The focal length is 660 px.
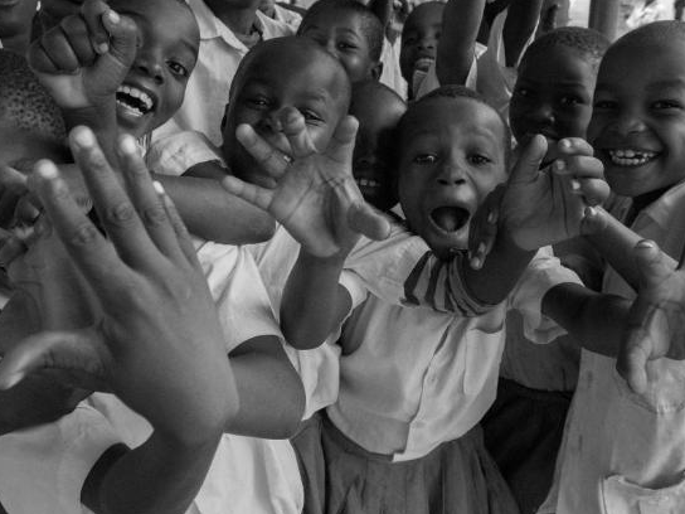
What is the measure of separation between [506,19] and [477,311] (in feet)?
4.66

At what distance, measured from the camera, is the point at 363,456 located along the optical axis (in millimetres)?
1518

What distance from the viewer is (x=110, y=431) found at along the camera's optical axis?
108 centimetres

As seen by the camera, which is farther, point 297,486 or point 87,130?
point 297,486

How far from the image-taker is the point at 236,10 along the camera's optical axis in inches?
91.1

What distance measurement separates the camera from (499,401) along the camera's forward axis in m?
1.67

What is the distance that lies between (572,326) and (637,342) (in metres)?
0.25

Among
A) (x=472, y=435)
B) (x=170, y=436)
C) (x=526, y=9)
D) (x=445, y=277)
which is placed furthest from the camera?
(x=526, y=9)

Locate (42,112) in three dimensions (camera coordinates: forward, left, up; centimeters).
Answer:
(108, 51, 24)

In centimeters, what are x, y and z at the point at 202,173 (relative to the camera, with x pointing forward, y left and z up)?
(136, 30, 18)

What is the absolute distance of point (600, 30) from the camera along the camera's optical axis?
1.82 m

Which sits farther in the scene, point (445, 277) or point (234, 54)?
point (234, 54)

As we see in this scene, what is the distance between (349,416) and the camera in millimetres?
1512

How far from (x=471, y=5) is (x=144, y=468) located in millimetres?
1705

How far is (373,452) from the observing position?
150cm

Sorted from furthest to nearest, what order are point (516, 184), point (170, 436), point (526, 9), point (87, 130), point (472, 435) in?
point (526, 9) → point (472, 435) → point (516, 184) → point (170, 436) → point (87, 130)

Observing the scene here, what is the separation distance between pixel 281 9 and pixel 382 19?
35.3 inches

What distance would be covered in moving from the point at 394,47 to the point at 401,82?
0.46 metres

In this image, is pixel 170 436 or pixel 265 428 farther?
pixel 265 428

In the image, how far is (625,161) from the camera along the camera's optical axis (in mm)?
1308

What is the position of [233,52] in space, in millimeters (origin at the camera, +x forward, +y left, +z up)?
(2242, 384, 720)

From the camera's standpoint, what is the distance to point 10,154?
100cm

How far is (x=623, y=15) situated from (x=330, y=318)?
394 centimetres
